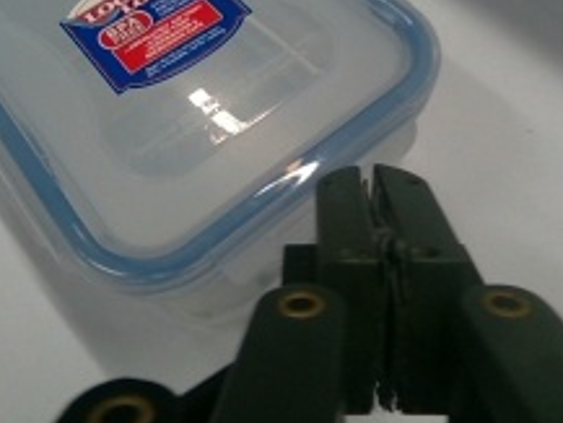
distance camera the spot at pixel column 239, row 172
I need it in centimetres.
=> 10.2 centimetres
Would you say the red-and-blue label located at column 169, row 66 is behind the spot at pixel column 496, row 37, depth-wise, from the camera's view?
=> no
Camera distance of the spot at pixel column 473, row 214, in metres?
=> 0.157 metres
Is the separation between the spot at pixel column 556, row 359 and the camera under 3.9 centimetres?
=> no
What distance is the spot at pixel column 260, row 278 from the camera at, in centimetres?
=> 15.1 centimetres
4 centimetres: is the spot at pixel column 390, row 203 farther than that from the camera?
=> yes
